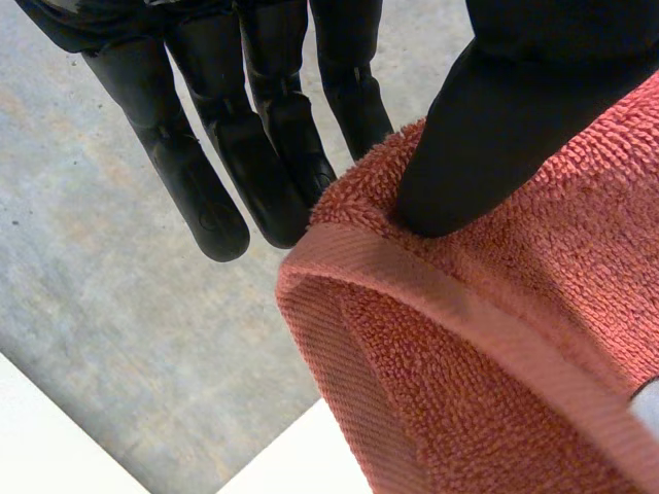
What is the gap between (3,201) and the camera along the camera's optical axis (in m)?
0.523

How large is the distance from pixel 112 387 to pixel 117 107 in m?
0.388

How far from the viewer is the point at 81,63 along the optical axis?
1.751 feet

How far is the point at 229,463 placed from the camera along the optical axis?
1.979 ft

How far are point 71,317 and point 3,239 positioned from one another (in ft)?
0.434

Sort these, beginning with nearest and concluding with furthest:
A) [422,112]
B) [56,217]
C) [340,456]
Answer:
1. [340,456]
2. [56,217]
3. [422,112]

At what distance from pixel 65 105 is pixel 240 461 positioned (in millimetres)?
560

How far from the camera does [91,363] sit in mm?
557

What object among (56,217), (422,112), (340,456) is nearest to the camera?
(340,456)

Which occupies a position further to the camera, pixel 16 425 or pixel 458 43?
pixel 458 43

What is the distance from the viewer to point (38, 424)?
1.649 ft

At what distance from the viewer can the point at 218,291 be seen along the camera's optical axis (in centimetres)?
58.6

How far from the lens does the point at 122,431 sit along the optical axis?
0.570 metres

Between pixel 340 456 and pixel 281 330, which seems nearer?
pixel 340 456

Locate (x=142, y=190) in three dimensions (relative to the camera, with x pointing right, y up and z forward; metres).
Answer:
(-0.260, 0.083, 0.557)

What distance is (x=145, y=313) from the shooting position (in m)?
0.568

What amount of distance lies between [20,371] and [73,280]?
133 mm

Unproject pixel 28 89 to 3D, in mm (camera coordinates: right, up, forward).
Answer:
(-392, 210, 520)

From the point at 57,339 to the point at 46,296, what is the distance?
0.195 ft

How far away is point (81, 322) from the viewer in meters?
0.552

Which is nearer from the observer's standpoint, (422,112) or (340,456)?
(340,456)

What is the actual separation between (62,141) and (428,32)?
1.822 ft

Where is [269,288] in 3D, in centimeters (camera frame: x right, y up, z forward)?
(-9.1, -5.7, 60.2)
